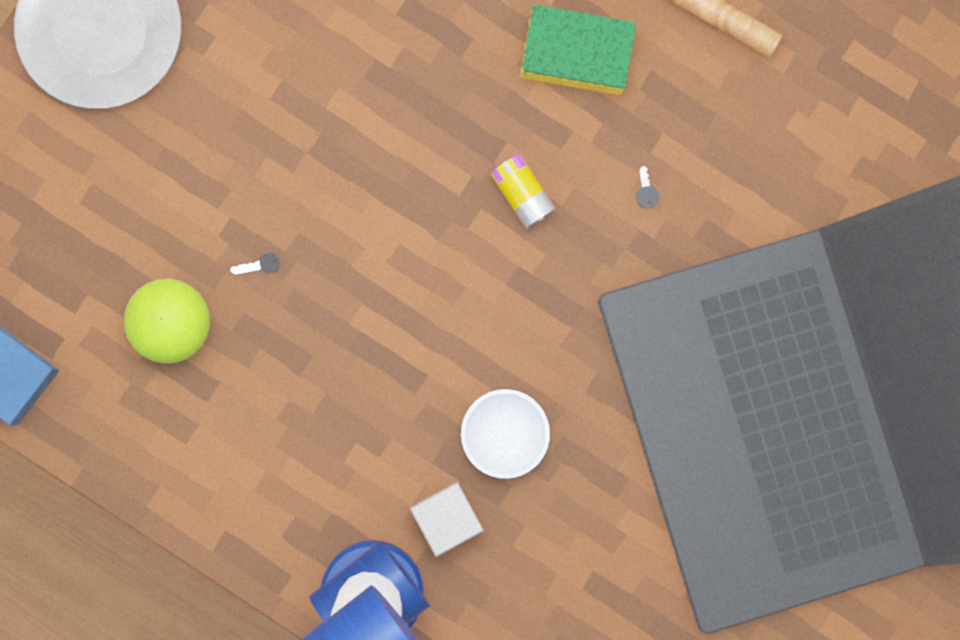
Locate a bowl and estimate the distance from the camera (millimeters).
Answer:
[505, 433], 1608 millimeters

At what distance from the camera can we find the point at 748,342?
161.2 centimetres

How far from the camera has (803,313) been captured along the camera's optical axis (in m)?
1.616

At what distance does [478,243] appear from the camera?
1623mm

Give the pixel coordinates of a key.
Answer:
[261, 264]

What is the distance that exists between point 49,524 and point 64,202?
0.915 m

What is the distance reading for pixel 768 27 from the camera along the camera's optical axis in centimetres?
162.6

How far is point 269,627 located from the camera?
2412mm

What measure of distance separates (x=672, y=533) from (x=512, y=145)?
1.281 feet

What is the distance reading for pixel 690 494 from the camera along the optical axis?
1.602 metres

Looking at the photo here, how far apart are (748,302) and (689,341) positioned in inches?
2.61

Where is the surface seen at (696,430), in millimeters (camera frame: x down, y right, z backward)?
(102, 200, -1606)

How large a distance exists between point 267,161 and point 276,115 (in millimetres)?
44

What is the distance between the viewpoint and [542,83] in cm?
163.5

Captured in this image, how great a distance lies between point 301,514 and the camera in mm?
1600

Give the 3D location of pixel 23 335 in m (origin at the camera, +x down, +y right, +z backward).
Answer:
(0.014, -0.421, -1.603)
